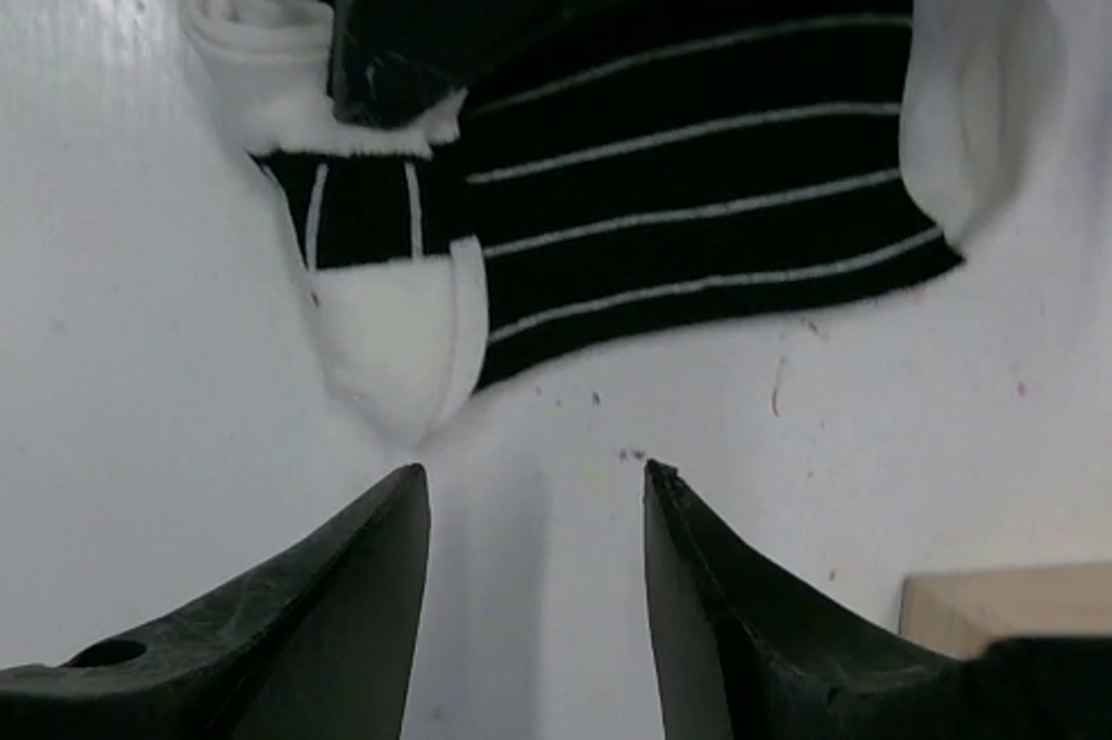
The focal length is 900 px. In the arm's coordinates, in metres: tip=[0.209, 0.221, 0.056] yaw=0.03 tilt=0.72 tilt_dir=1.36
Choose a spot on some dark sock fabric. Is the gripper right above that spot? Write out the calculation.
Dark sock fabric: at (684, 164)
Where the gripper would land: (494, 423)
Offset right in the picture ~ 0.042 m
Offset up in the picture ~ 0.056 m
Picture right, in the arm's axes = (cos(yaw), sin(yaw)) = (cos(0.03), sin(0.03)) = (1.000, 0.030)
Picture up, in the arm's axes = (-sin(yaw), cos(yaw)) = (-0.030, 1.000)
Move = offset right * picture right + offset up * picture up = 0.042 * (1.000, 0.030) + 0.056 * (-0.030, 1.000) = (0.040, 0.057) m
Goal = tip + move = (0.209, 0.221) + (0.040, 0.057) = (0.249, 0.278) m
Length of the move = sqrt(0.040**2 + 0.057**2) = 0.070 m
Lined up (within 0.02 m)? 0.070 >= 0.02, so no
